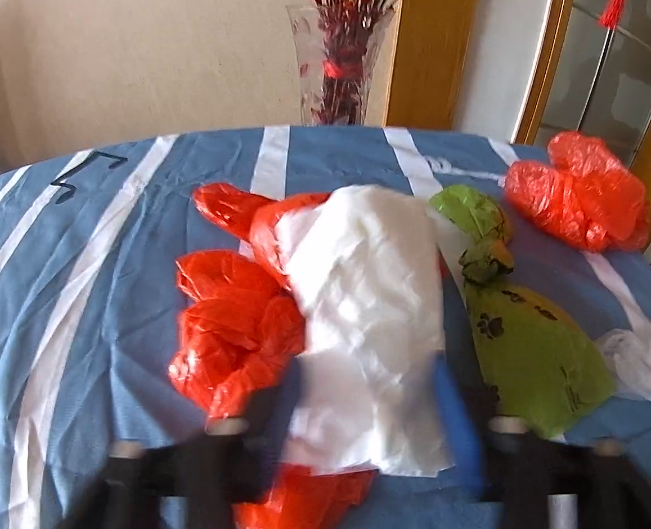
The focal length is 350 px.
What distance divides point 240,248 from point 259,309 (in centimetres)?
7.3

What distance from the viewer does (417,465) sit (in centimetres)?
9.8

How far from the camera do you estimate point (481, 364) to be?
0.143m

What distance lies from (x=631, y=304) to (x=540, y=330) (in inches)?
5.12

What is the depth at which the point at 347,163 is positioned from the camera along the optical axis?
0.991 ft

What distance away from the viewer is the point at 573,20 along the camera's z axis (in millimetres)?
721

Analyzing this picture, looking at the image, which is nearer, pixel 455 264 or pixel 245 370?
pixel 245 370

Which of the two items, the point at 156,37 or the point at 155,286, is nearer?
the point at 155,286

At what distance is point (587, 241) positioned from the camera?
212mm

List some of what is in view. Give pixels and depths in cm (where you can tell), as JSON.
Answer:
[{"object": "red bag", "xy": [236, 326], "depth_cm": 13.7}, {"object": "white plastic bag", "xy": [371, 292], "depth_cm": 11.6}, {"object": "blue striped tablecloth", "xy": [62, 332]}]

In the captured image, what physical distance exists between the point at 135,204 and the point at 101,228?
37 mm

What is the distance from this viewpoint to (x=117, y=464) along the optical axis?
60mm

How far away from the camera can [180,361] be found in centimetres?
12.8

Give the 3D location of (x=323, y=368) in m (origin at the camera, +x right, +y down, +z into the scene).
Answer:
(-0.001, 0.033, 0.108)

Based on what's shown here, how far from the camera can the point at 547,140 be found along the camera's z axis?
107.9 centimetres

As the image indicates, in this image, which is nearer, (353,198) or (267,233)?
(353,198)

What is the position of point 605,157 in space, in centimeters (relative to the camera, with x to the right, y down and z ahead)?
(17.8, -7.3, 16.2)

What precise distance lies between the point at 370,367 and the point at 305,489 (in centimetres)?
5.3
